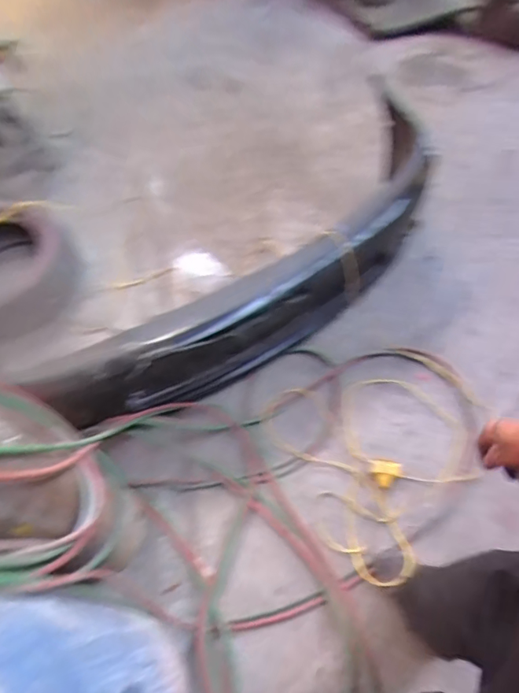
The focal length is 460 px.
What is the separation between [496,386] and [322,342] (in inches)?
20.91

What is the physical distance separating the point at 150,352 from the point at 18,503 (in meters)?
0.463

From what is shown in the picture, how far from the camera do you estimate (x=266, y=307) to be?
123.6 cm

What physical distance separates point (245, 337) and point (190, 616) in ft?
2.382

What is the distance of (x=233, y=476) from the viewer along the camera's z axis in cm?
131.2

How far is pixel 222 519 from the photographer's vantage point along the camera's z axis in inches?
50.43

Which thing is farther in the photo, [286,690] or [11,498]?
[286,690]

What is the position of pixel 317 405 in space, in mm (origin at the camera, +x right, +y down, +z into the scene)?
(172, 177, 1376)

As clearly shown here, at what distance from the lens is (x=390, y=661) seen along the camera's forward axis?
3.521 ft

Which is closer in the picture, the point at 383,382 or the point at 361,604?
the point at 361,604

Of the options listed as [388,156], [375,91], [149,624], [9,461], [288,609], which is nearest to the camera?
[9,461]

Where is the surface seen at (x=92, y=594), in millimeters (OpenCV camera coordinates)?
(-314, 466, 869)

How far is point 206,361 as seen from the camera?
4.385ft

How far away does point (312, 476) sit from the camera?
4.247ft

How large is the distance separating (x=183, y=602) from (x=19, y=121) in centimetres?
200.0

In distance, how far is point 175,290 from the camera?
1.682 meters

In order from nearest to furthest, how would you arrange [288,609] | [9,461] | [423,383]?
[9,461]
[288,609]
[423,383]

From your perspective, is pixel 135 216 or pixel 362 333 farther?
pixel 135 216

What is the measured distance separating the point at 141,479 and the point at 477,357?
1.060 meters

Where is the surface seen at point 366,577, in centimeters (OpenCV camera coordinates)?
(26.6, 57.7, 115.6)

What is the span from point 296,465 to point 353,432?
0.625ft

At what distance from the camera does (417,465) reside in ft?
4.185

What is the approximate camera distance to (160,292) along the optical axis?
1698mm
